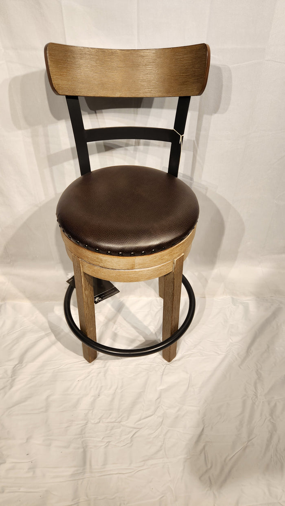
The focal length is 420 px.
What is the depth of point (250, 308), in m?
1.68
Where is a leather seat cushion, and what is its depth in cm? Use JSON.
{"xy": [127, 211], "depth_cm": 112.5}
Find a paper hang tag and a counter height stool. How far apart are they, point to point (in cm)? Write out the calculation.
Paper hang tag: pixel (99, 288), depth: about 141.6 cm
Counter height stool: pixel (128, 195), depth: about 118.3 cm
Offset in the image plane: about 30.5 cm
Depth offset = 141.6 - 118.3 = 23.3 cm
Straight-line distance = sqrt(offset in the image plane^2 + depth offset^2) = sqrt(30.5^2 + 23.3^2) = 38.4 cm
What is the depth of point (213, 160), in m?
1.52
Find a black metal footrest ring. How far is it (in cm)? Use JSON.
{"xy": [137, 351], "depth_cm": 126.7}
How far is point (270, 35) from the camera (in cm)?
129.7
